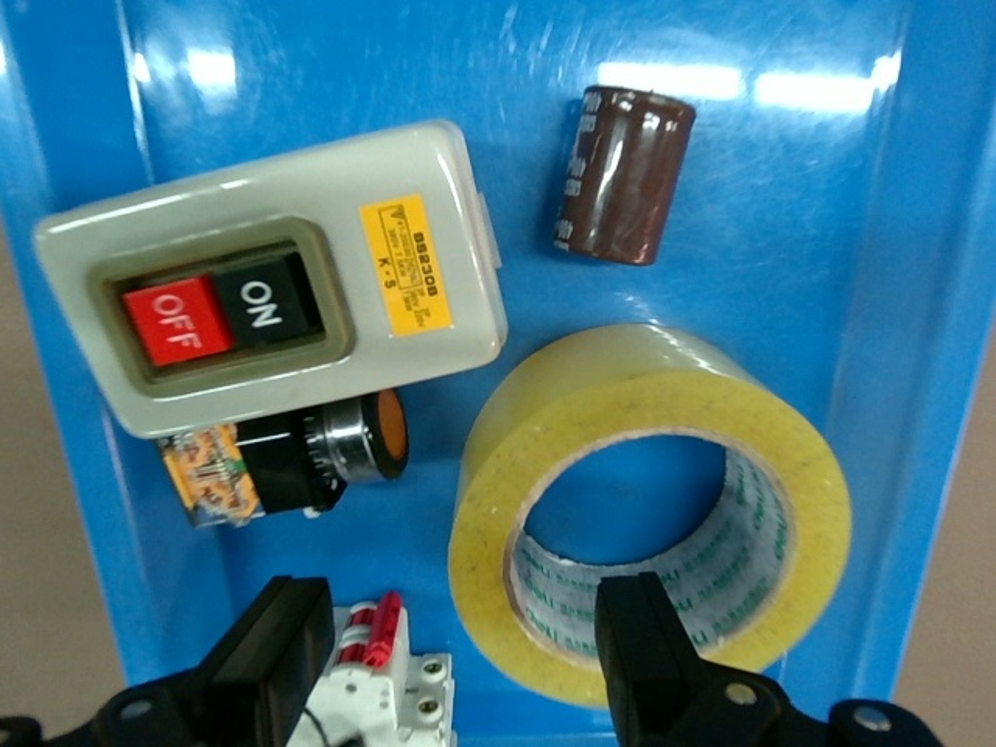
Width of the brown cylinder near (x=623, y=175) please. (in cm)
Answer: Somewhere near 2.8 cm.
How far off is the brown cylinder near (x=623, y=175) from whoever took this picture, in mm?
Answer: The camera is 154 mm from the brown cylinder near (x=623, y=175).
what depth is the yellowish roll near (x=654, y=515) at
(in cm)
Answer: The yellowish roll near (x=654, y=515) sits about 21.8 cm away.
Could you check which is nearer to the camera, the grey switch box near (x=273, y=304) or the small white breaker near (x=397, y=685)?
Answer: I'd say the grey switch box.
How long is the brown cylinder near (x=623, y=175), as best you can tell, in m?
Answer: Roughly 0.042 m.
